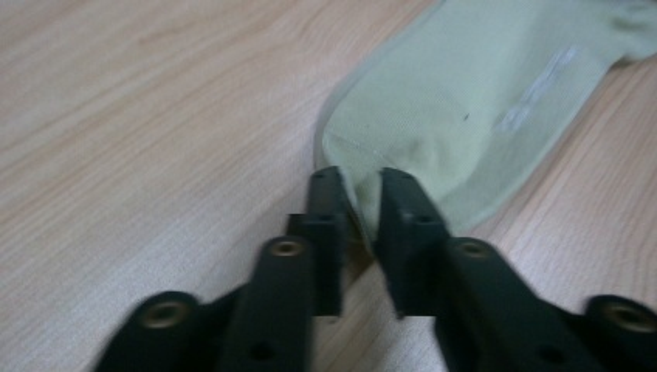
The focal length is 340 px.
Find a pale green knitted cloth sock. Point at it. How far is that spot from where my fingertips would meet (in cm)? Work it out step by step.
Where the fingertips would meet: at (357, 208), depth ≈ 11.4 cm
Pale green knitted cloth sock: at (453, 110), depth ≈ 12.3 cm
Forward = object depth − fingertip depth = 12.3 − 11.4 = 0.9 cm
Right of the fingertips ≈ 3.6 cm
Down from the fingertips ≈ -3.5 cm
Total distance = √(forward² + right² + down²) = √(0.9² + 3.6² + (-3.5)²) = 5.1 cm
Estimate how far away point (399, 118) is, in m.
0.121
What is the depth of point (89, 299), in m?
0.109
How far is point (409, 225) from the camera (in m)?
0.074
